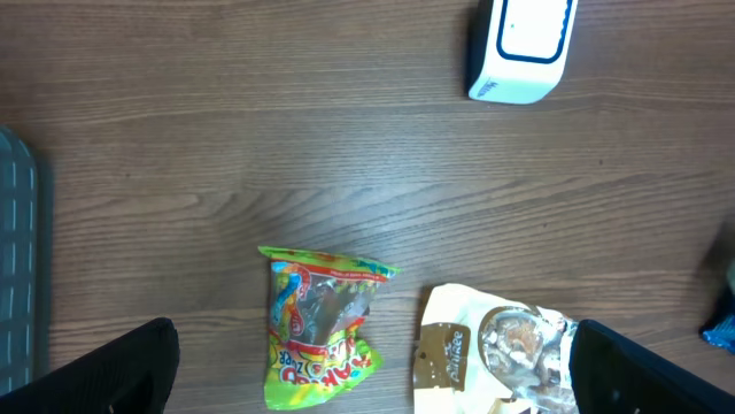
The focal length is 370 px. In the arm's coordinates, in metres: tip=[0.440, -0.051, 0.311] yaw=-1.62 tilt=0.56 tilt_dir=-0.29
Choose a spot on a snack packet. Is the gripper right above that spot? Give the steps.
Snack packet: at (325, 285)
Spot straight below the gripper: (326, 263)
Gap right in the picture: about -0.001 m
Gap up in the picture: about -0.020 m
Picture right, in the arm's axes = (cos(yaw), sin(yaw)) = (cos(-1.62), sin(-1.62)) = (-0.049, -0.999)
Picture up, in the arm's axes = (-sin(yaw), cos(yaw)) = (0.999, -0.049)
Move = gap right * picture right + gap up * picture up = -0.001 * (-0.049, -0.999) + (-0.020) * (0.999, -0.049) = (-0.020, 0.002) m
Target = tip + move = (0.440, -0.051) + (-0.020, 0.002) = (0.420, -0.049) m
Length of the move = sqrt((-0.020)^2 + 0.002^2) = 0.02010 m
Lined up (within 0.02 m)? 0.02010 >= 0.02, so no
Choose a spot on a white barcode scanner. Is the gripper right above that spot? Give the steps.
White barcode scanner: at (521, 28)
Spot straight below the gripper: (326, 263)
Gap right in the picture: about 0.191 m
Gap up in the picture: about 0.240 m
Picture right, in the arm's axes = (cos(yaw), sin(yaw)) = (cos(-1.62), sin(-1.62)) = (-0.049, -0.999)
Picture up, in the arm's axes = (-sin(yaw), cos(yaw)) = (0.999, -0.049)
Move = gap right * picture right + gap up * picture up = 0.191 * (-0.049, -0.999) + 0.240 * (0.999, -0.049) = (0.230, -0.203) m
Target = tip + move = (0.440, -0.051) + (0.230, -0.203) = (0.670, -0.254) m
Length of the move = sqrt(0.230^2 + (-0.203)^2) = 0.307 m
Lined up (within 0.02 m)? 0.307 >= 0.02, so no
